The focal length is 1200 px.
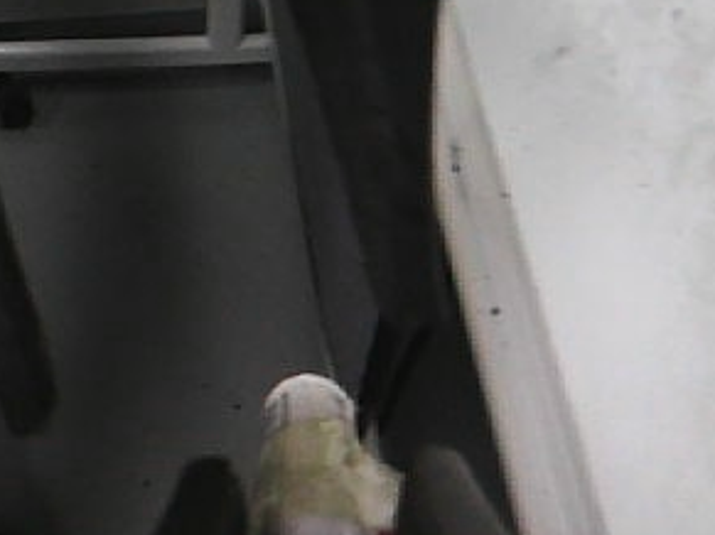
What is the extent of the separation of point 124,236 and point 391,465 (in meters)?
0.980

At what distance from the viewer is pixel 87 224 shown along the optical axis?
1.325m

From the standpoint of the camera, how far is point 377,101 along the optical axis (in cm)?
16.0

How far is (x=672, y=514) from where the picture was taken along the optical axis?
259mm

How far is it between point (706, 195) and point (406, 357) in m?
0.118

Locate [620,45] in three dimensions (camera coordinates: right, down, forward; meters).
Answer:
(0.065, -0.055, 0.299)

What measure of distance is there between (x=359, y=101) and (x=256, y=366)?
1084 millimetres

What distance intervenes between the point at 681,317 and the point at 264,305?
101.5cm

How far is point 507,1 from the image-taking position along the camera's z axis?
1.075ft

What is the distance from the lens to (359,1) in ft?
0.516

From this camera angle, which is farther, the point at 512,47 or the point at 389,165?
the point at 512,47

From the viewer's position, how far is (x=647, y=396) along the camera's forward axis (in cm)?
27.0

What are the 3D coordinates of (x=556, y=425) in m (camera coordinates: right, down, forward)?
(0.046, 0.036, 0.281)

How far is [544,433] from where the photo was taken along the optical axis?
0.922 feet

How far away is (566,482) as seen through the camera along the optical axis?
0.274 metres

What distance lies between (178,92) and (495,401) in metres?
1.171

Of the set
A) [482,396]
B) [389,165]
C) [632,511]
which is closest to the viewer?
[389,165]

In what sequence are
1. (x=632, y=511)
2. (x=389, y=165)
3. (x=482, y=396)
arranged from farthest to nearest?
(x=482, y=396), (x=632, y=511), (x=389, y=165)

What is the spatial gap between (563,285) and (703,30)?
0.224 ft

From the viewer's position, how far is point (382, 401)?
0.211m

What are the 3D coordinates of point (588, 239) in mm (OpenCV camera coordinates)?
(55, -7, 290)
